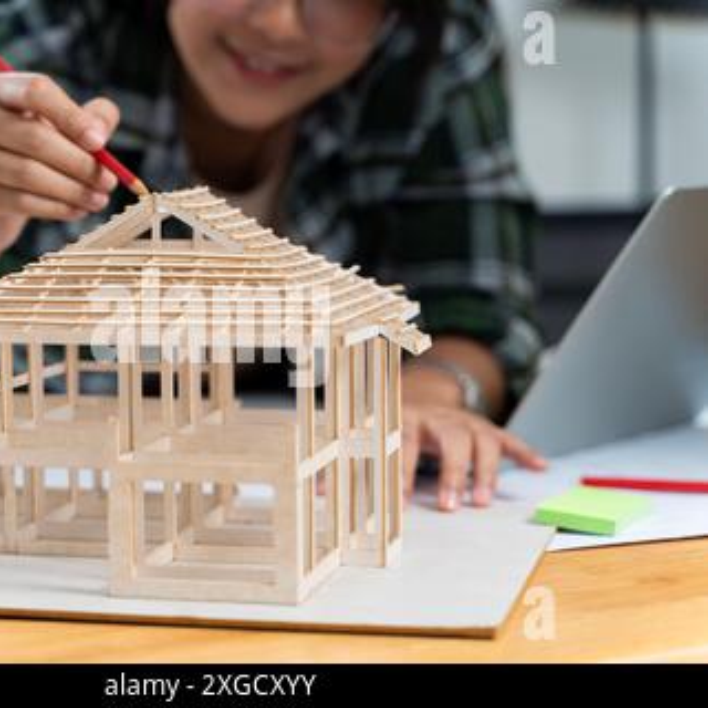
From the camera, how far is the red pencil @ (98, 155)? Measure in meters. 1.48 metres
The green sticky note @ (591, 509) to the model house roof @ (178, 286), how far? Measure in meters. 0.33 metres
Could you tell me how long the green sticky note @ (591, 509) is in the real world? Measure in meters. 0.07 metres
